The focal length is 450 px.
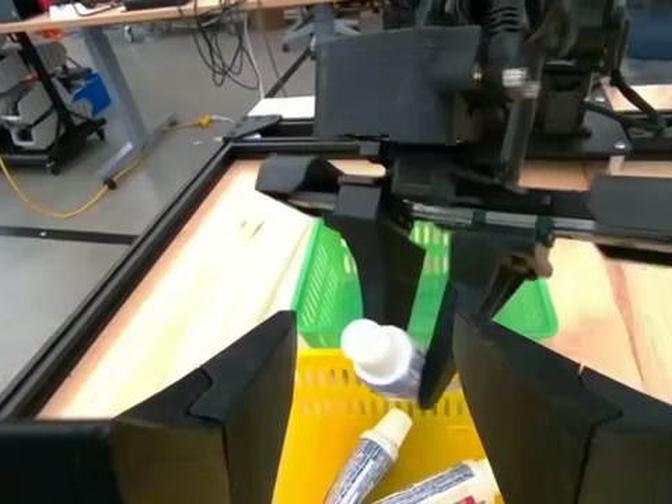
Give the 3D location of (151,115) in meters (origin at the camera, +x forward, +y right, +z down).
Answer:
(3.047, -1.237, -0.918)

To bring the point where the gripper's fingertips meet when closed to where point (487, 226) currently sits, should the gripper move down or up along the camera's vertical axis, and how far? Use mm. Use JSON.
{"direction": "up", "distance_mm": 30}

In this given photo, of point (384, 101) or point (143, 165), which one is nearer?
point (384, 101)

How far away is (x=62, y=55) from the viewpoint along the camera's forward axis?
8.824 feet

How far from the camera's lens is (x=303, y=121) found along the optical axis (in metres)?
0.583

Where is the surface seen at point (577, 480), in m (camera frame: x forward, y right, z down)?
(0.061, 0.033, 0.031)

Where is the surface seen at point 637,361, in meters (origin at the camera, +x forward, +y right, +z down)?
(0.280, 0.189, 0.069)

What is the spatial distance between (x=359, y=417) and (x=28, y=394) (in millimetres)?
231

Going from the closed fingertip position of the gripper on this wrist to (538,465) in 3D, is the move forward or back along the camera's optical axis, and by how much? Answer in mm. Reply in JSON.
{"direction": "back", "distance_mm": 39}

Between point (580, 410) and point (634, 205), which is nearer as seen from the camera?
point (580, 410)

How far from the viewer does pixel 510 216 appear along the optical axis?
171mm

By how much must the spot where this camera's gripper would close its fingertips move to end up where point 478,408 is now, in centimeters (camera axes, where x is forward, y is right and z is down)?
(-1.7, 1.9, 1.2)

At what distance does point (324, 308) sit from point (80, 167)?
2756 mm

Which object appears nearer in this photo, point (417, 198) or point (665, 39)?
point (417, 198)

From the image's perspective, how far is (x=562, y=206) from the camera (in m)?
0.165

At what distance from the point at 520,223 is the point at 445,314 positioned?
1.75 inches

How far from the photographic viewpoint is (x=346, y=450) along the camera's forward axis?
26.2 cm

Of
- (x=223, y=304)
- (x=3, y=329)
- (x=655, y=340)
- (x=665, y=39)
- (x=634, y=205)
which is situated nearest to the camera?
(x=634, y=205)

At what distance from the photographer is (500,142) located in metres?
0.170

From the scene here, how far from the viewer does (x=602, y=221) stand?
143 millimetres

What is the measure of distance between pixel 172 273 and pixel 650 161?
18.37 inches

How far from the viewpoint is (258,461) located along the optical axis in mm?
75

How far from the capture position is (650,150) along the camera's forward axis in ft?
1.424

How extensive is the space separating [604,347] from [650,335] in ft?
0.106

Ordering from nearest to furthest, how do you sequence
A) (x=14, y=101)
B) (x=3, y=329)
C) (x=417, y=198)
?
(x=417, y=198)
(x=3, y=329)
(x=14, y=101)

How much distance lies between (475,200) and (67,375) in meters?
0.319

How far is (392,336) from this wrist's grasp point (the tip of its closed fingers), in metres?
0.077
